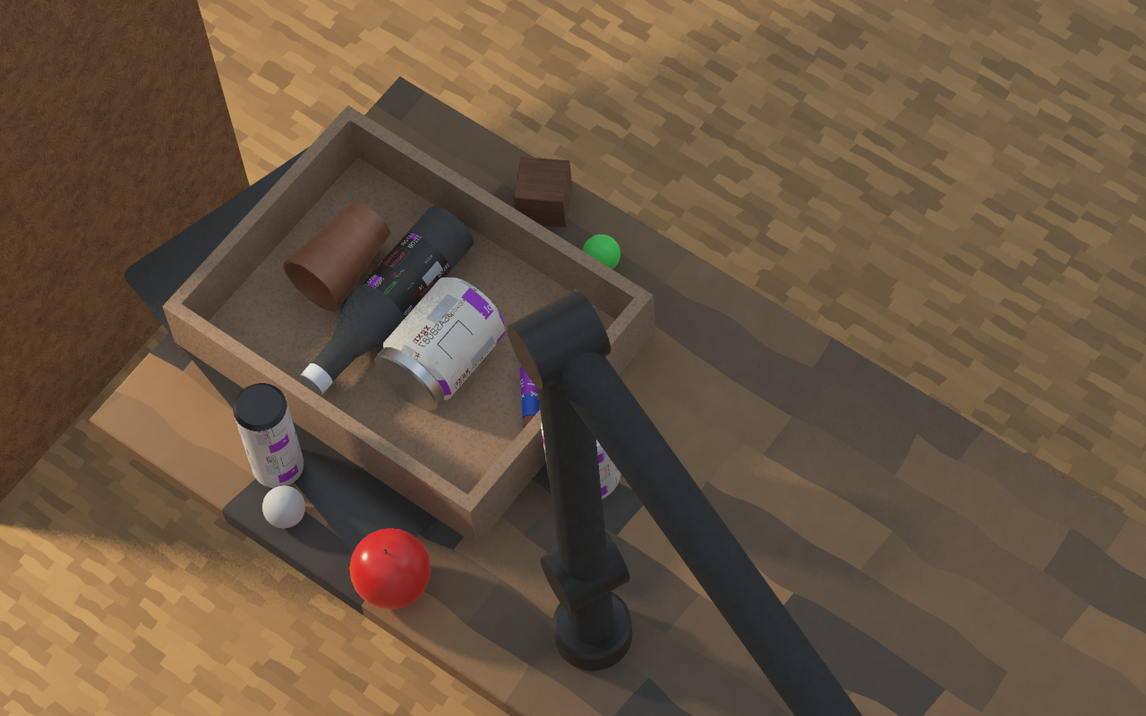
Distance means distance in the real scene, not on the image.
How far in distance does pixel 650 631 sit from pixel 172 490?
98.8 cm

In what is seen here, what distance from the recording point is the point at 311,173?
10.437 feet

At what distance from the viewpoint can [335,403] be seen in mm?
3110

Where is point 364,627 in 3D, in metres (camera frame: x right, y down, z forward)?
(-0.251, 0.326, 3.664)

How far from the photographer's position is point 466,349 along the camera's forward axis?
3.05m

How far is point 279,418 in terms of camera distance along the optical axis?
2.96 meters

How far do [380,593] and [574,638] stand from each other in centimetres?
19.3

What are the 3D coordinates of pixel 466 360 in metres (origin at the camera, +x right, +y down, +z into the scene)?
(-0.107, 0.002, 3.057)

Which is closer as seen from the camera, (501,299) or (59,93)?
(501,299)

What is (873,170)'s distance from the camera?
3937 mm

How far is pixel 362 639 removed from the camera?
3657 mm

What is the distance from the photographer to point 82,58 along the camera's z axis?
3391mm

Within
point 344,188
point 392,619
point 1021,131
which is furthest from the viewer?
point 1021,131

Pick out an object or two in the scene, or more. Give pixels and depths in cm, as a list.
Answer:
- cup (337,256): 311.7 cm

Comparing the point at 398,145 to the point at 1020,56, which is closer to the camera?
the point at 398,145

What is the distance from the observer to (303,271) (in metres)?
3.17

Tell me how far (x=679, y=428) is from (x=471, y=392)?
217 millimetres

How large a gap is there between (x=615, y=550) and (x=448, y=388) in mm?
325
